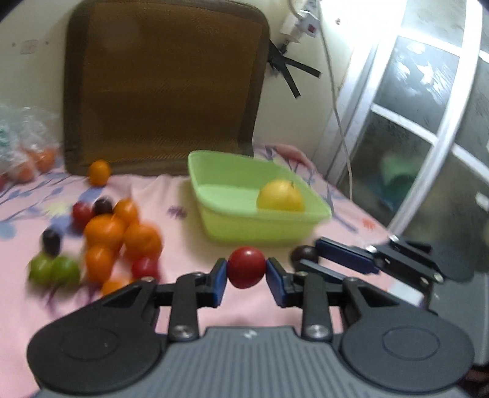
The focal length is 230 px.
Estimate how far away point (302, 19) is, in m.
0.305
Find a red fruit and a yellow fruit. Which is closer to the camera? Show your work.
Red fruit: pixel (247, 263), depth ≈ 13.4 cm
Yellow fruit: pixel (279, 194), depth ≈ 27.5 cm
Depths: 13.4 < 27.5
Answer: red fruit
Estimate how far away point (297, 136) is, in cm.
57.9
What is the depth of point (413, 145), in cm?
45.0
